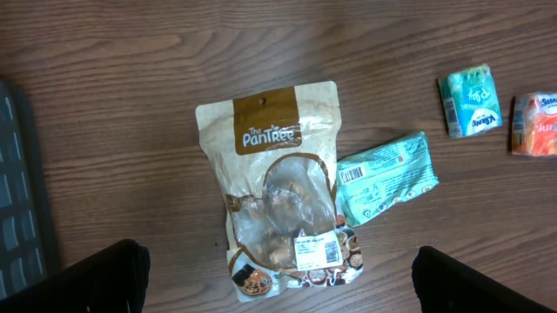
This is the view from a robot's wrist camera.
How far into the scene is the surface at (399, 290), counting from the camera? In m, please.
0.358
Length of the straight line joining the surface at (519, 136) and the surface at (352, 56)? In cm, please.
23.1
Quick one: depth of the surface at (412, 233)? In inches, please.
14.0
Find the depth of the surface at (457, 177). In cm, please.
35.5
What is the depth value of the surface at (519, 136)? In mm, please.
345
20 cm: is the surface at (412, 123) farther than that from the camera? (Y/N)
Y
